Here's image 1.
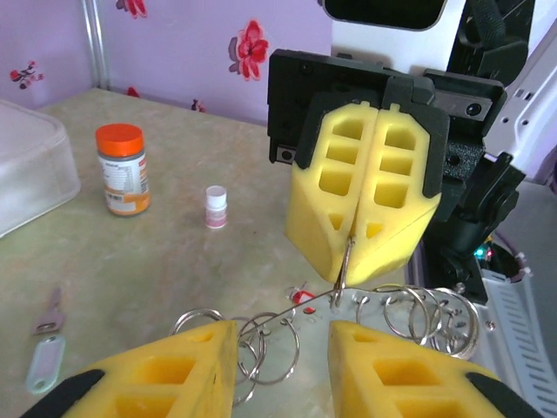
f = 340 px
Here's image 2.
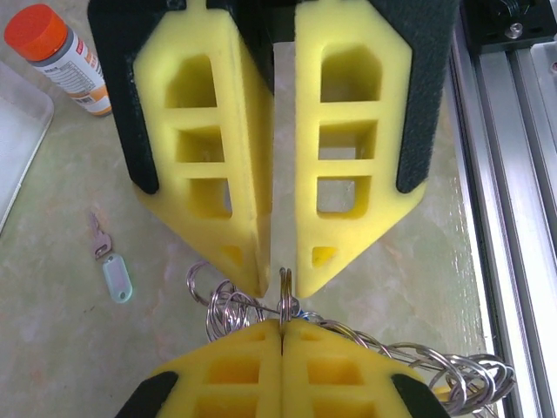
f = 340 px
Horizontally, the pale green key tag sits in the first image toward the left.
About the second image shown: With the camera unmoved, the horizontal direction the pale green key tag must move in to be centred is right.
